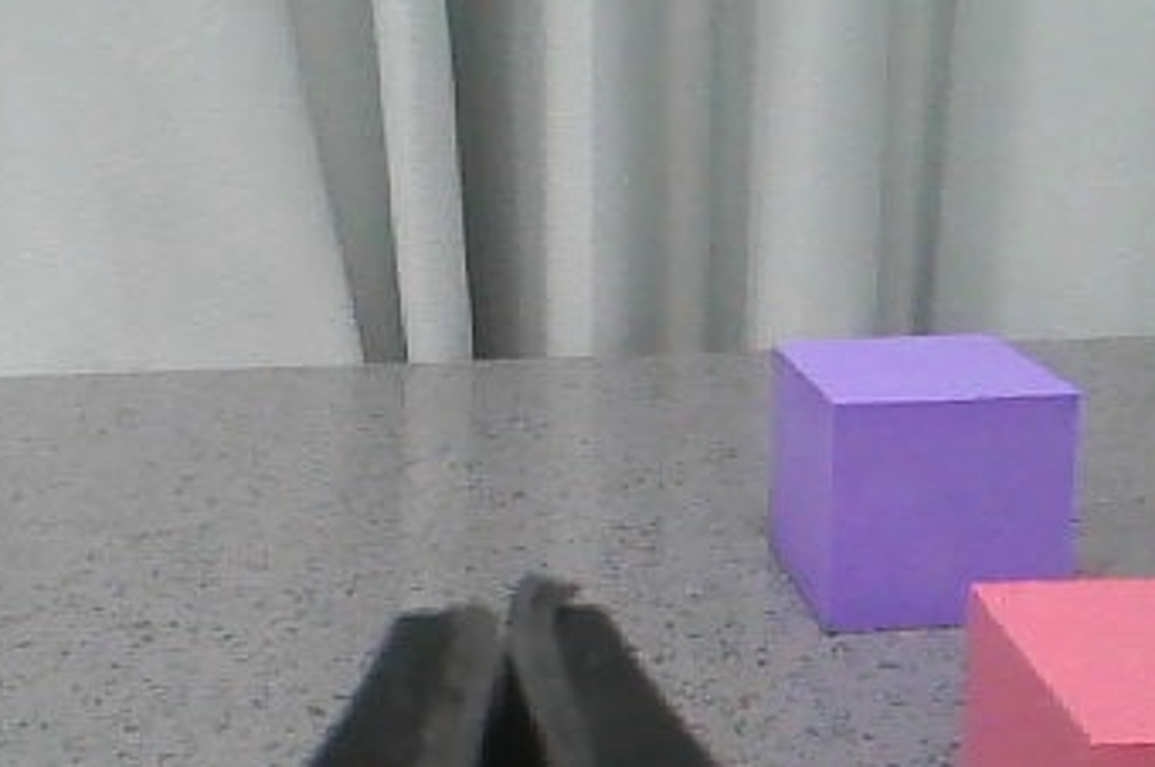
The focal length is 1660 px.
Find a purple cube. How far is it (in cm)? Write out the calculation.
Pixel: (918, 449)
Endpoints: (772, 483), (1071, 483)
Size in pixels = 1071 − 772 = 299 px
True size ≈ 7.8 cm
Distance = focal length × true size ÷ size in pixels = 1660 × 7.8 ÷ 299 = 43.3 cm
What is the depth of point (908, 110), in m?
0.697
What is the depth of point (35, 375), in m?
0.670
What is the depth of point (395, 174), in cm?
66.4
